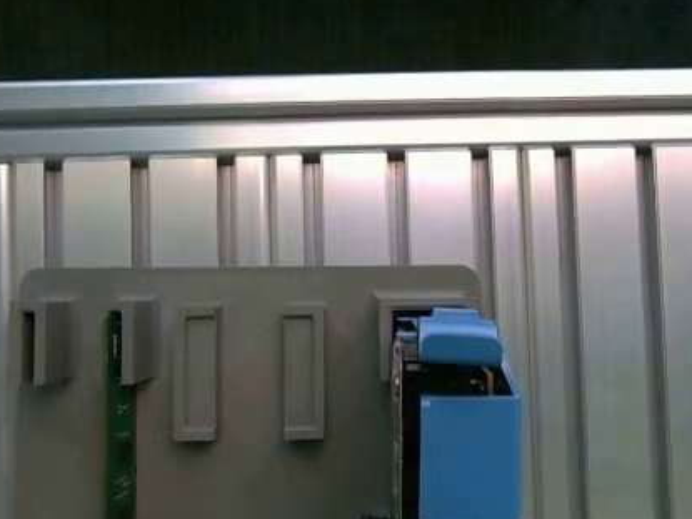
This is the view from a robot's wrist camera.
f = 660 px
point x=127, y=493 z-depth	28.9 cm.
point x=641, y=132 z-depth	30.4 cm.
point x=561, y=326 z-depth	30.3 cm.
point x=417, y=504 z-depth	12.8 cm.
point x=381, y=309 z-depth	28.5 cm.
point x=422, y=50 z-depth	114.0 cm.
